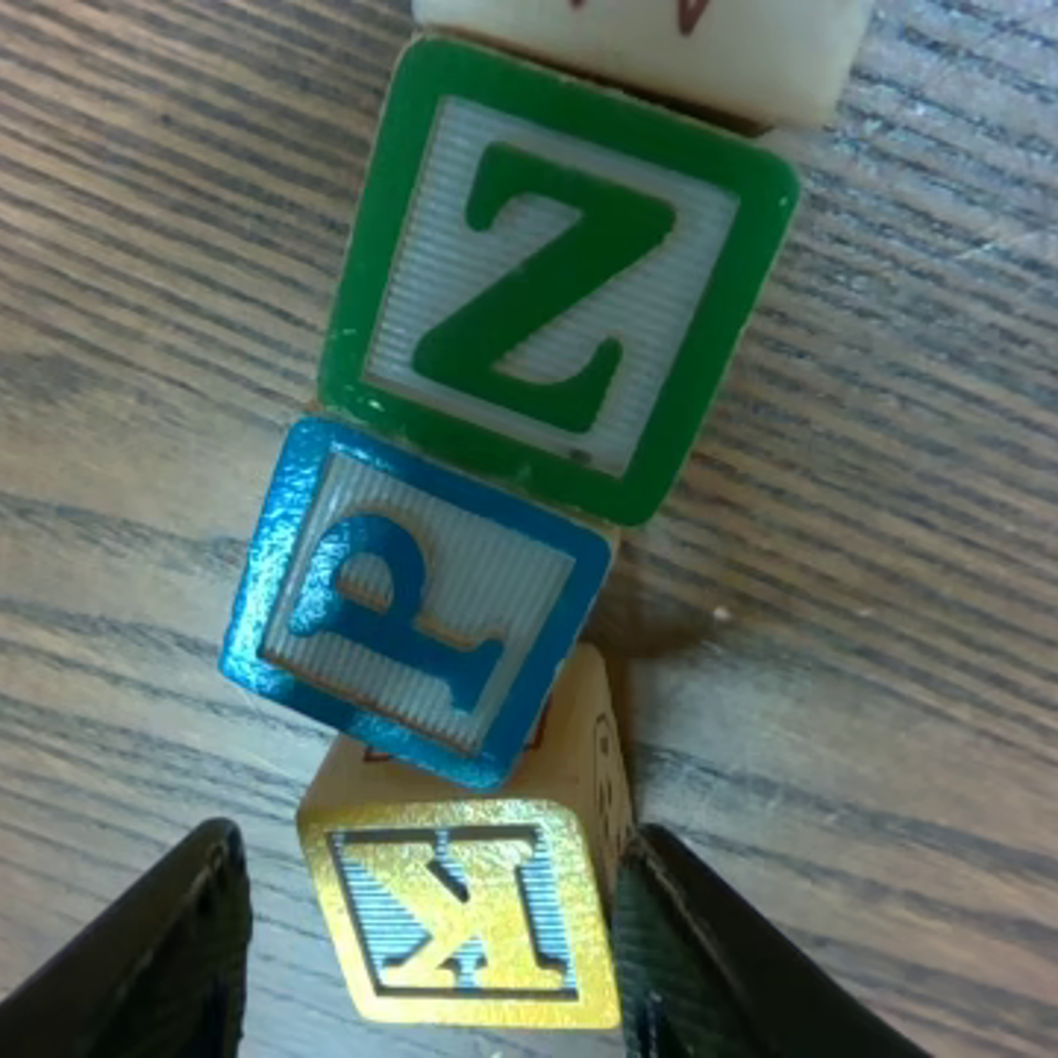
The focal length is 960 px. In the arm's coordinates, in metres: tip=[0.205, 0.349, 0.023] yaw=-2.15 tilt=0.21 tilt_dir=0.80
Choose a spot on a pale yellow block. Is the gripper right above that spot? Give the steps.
Pale yellow block: pixel (745, 57)
Where the gripper would land: (424, 874)
Offset right in the image ≈ 0.022 m
Offset up in the image ≈ 0.073 m
Image right, in the arm's axes = (cos(yaw), sin(yaw)) = (cos(-2.15), sin(-2.15)) = (-0.547, -0.837)
Image up, in the arm's axes = (-sin(yaw), cos(yaw)) = (0.837, -0.547)
Move = offset right · image right + offset up · image up = 0.022 · (-0.547, -0.837) + 0.073 · (0.837, -0.547) = (0.049, -0.058) m
Target = tip + move = (0.205, 0.349) + (0.049, -0.058) = (0.254, 0.291) m
Length of the move = √(0.049² + (-0.058)²) = 0.076 m
Lined up (within 0.02 m)? 0.076 ≥ 0.02, so no
